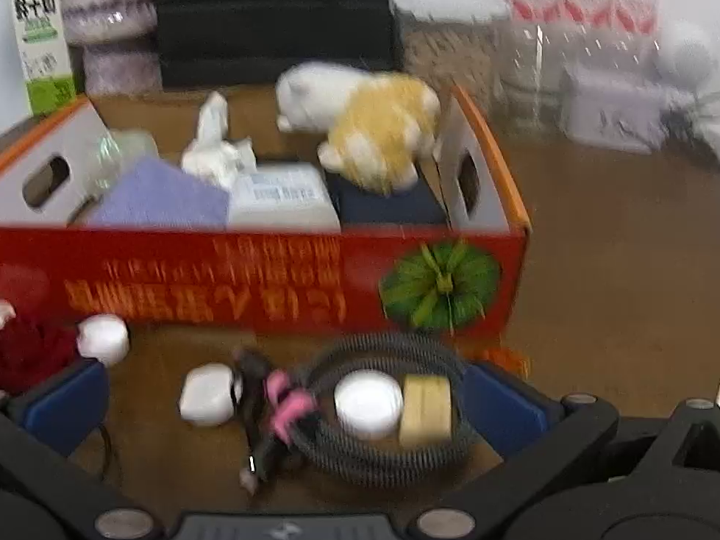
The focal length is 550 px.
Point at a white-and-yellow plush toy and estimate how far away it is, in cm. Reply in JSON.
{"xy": [387, 126], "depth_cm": 33.0}
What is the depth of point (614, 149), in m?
0.477
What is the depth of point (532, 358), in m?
0.261
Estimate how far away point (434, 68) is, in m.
0.530
